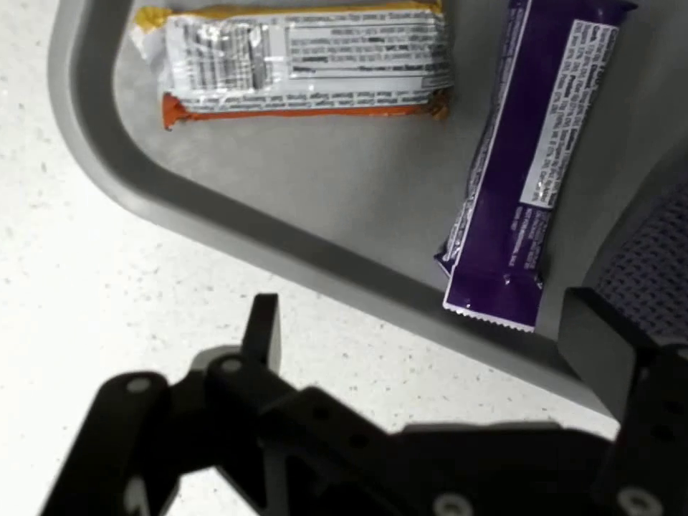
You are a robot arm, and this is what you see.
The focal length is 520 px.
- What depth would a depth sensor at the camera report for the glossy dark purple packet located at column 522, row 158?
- 213 millimetres
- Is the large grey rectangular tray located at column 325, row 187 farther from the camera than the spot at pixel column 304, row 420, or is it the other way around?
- the large grey rectangular tray located at column 325, row 187
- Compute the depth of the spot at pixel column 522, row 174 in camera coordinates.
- 215 millimetres
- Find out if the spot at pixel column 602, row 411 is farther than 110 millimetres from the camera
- yes
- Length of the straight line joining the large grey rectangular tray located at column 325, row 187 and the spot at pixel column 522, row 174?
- 84 millimetres
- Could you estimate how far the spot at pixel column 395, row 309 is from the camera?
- 242 millimetres
